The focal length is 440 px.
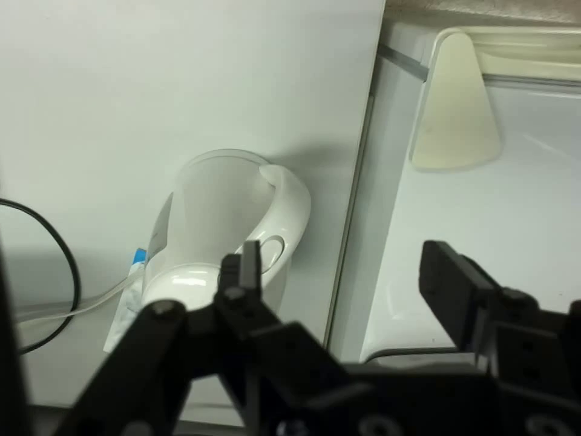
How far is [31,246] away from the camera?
592 mm

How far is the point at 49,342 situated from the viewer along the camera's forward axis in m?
0.664

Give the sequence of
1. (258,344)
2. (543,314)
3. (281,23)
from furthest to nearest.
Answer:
(281,23) → (543,314) → (258,344)

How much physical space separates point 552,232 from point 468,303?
34.4 cm

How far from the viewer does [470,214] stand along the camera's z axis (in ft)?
1.364

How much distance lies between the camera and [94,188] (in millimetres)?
554

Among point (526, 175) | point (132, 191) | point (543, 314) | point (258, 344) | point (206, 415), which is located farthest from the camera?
point (206, 415)

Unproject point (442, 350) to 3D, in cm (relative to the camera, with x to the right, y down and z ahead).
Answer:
(15.8, 13.8, 47.5)

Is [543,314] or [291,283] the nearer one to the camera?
[543,314]

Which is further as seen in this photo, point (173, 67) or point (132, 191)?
point (132, 191)

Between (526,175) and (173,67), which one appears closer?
(526,175)

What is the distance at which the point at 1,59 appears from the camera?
0.487 metres

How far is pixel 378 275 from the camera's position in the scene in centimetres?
44.3

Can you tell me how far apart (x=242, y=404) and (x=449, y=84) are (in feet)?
1.018

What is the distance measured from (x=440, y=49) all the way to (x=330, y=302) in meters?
0.376

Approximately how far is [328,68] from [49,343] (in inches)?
22.65

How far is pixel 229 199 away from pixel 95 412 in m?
0.349

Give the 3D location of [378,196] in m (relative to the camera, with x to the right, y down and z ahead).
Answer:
(0.092, -0.023, 0.473)

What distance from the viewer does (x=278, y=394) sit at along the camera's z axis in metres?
0.089

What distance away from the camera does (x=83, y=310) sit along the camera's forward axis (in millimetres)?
630

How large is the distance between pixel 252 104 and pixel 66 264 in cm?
34.6

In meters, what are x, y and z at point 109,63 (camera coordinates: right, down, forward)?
(-0.204, -0.174, 0.489)

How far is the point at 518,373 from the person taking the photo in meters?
0.092
